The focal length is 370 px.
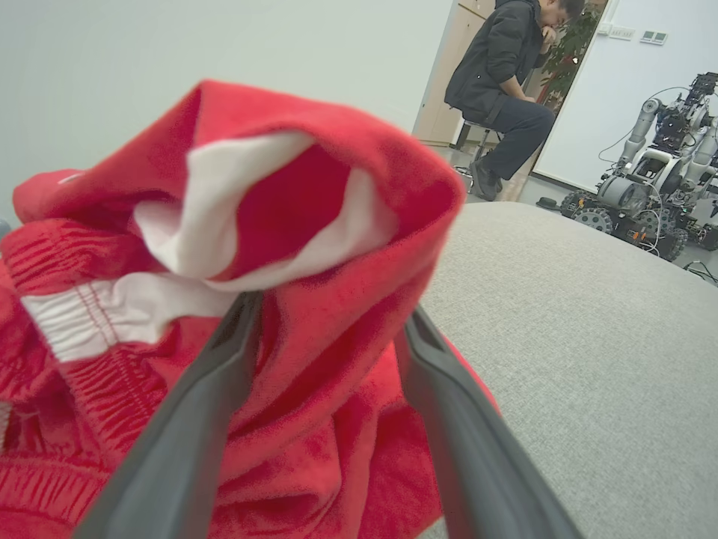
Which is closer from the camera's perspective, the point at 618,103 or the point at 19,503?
the point at 19,503

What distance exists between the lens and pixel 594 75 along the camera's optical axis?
120.82 inches

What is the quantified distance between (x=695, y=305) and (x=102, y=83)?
908mm

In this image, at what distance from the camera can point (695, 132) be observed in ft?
6.90

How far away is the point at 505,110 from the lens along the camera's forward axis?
206.2 cm

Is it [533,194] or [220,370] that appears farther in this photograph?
[533,194]

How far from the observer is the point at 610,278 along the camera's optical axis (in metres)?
0.54

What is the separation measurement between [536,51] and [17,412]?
8.496 feet

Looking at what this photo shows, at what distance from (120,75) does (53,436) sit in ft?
1.96

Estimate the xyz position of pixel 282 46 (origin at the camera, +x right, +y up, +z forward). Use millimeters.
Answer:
(-144, 423, 677)

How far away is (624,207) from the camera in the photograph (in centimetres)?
204.4

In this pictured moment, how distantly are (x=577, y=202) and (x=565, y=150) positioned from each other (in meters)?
1.36

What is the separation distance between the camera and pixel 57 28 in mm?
435

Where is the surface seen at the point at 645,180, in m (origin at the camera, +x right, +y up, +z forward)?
(1.538, 0.483, 2.136)

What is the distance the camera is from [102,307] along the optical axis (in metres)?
0.10

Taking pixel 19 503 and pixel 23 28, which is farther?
pixel 23 28

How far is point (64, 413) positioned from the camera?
0.11 m
